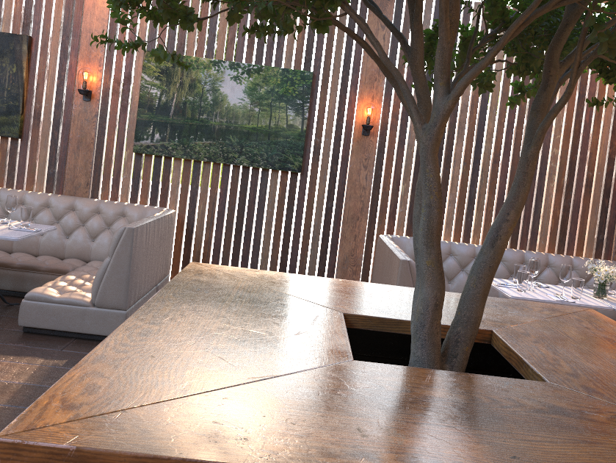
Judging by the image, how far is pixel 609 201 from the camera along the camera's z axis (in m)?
6.44

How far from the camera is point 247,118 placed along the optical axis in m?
6.28

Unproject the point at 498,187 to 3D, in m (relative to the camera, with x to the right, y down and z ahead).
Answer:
(1.91, -0.44, 6.42)

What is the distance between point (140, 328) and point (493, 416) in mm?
925

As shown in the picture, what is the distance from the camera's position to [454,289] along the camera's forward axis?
6.21 meters

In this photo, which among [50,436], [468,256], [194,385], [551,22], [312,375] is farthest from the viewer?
[468,256]

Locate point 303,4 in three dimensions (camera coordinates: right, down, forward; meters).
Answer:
(-0.01, -0.72, 2.01)

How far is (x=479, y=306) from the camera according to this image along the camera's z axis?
6.33 ft

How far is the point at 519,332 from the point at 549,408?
2.44 ft

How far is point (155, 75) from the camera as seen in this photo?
623 cm

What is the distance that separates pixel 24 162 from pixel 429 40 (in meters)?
5.00

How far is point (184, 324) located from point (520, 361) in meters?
0.99

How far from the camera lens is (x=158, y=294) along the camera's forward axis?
2180mm

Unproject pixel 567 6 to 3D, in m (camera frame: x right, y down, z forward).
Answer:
(0.79, -0.68, 1.92)

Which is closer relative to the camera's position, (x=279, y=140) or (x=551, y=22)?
(x=551, y=22)

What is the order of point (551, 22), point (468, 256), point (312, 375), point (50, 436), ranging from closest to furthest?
point (50, 436) < point (312, 375) < point (551, 22) < point (468, 256)

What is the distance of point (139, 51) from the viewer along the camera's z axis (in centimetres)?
627

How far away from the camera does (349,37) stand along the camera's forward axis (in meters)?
6.26

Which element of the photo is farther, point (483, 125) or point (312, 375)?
point (483, 125)

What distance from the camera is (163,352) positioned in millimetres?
1598

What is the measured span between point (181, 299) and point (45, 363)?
254 cm

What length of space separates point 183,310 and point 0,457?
0.94 m
